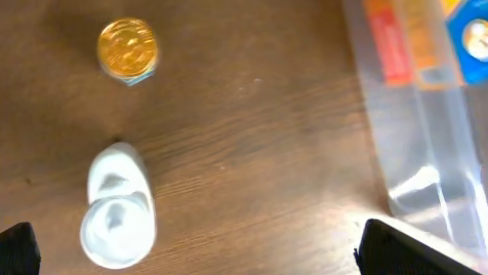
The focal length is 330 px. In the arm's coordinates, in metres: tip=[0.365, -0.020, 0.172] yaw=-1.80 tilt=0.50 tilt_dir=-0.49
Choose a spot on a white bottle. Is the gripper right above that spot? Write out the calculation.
White bottle: at (117, 229)
Spot straight below the gripper: (169, 167)
Error right in the picture ≈ -0.028 m
Error up in the picture ≈ -0.010 m
Picture right, in the arm's axes = (cos(yaw), sin(yaw)) = (cos(-1.80), sin(-1.80)) = (-0.227, -0.974)
Picture up, in the arm's axes = (-sin(yaw), cos(yaw)) = (0.974, -0.227)
Move = error right · picture right + error up · picture up = -0.028 · (-0.227, -0.974) + (-0.010) · (0.974, -0.227) = (-0.003, 0.030) m
New position = tip + move = (0.365, -0.020) + (-0.003, 0.030) = (0.362, 0.010) m
Distance to move = √((-0.003)² + 0.030²) = 0.030 m
Lined up (within 0.02 m)? 0.030 ≥ 0.02, so no
